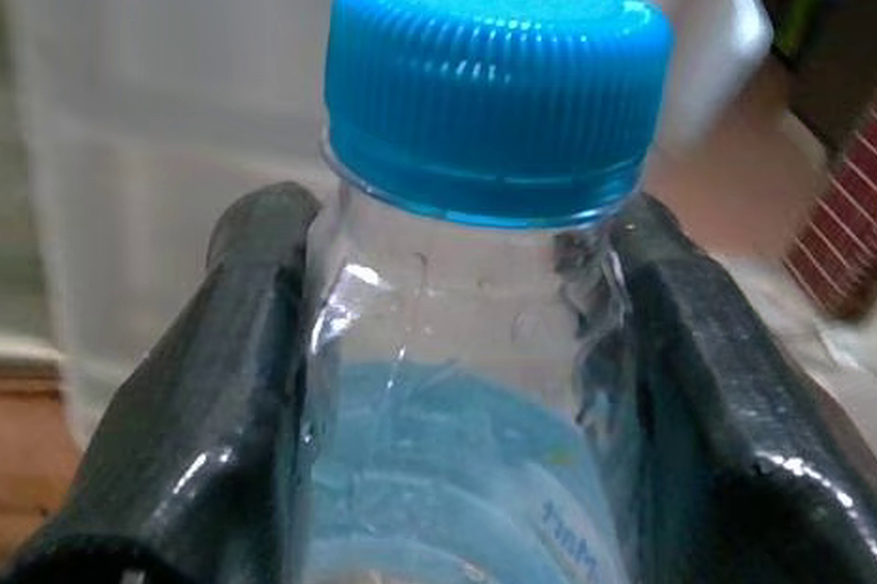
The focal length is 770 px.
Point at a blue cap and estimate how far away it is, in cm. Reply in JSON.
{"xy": [493, 93], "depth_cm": 6.1}
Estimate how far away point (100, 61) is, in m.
0.495
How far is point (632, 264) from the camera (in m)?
0.077
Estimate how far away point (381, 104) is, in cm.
6.6
